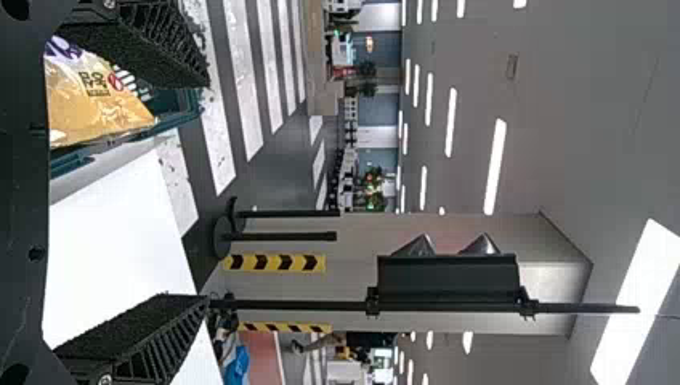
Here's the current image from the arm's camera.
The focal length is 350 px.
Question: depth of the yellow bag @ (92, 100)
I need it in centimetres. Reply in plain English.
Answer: The depth of the yellow bag @ (92, 100) is 25.8 centimetres.

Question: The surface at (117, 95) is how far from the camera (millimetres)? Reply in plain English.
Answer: Looking through the camera, the surface at (117, 95) is about 292 millimetres away.

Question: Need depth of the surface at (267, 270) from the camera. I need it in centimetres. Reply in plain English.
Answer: In camera coordinates, the surface at (267, 270) has a depth of 263.4 centimetres.

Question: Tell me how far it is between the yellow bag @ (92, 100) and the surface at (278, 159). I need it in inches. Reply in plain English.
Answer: Measured in 3D, the distance from the yellow bag @ (92, 100) to the surface at (278, 159) is 164.4 inches.

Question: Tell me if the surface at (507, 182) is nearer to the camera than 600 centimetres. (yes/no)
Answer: yes

